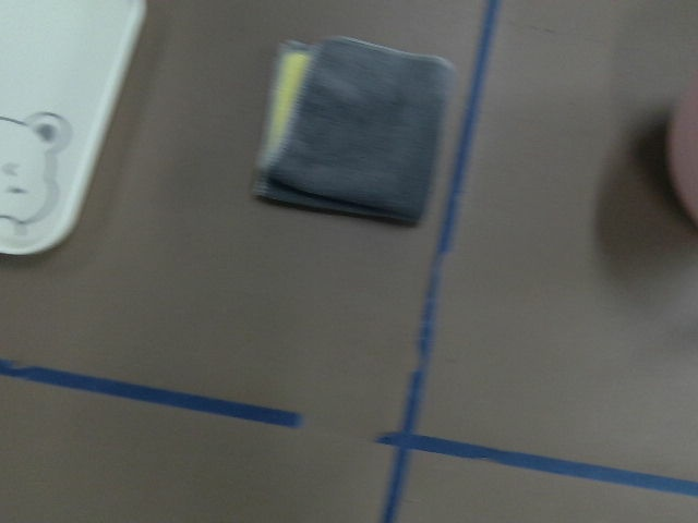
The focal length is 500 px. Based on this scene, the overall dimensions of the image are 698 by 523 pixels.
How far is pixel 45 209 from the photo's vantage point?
34.3 centimetres

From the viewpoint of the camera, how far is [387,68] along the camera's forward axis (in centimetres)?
37.2

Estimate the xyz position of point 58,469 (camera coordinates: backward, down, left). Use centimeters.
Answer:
(-32.1, 13.4, 18.7)

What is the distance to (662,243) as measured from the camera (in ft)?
1.229

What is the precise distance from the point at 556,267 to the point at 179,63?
0.315 metres

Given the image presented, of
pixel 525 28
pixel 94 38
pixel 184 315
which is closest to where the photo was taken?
pixel 184 315

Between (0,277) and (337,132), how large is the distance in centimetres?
24.9

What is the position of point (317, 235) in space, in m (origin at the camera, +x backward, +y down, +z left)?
(-0.358, -0.017, 0.023)

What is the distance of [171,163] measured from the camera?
1.180 feet

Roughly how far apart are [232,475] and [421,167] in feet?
0.801

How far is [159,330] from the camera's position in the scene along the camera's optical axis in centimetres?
34.0

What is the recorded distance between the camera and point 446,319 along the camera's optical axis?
1.160 ft

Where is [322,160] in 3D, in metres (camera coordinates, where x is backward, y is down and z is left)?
(-0.349, -0.069, 0.019)

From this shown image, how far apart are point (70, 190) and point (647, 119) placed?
430 mm

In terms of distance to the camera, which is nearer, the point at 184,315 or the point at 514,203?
the point at 184,315

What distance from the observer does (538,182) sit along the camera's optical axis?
376mm

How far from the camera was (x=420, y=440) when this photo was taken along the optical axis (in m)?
0.338

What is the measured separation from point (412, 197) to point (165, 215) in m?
0.174

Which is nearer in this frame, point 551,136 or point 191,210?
point 191,210

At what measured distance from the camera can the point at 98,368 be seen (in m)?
0.333

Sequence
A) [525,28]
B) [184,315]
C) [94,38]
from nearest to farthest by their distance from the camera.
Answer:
[184,315]
[94,38]
[525,28]

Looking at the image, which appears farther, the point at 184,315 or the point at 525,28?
the point at 525,28

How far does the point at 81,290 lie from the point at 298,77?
21.2cm
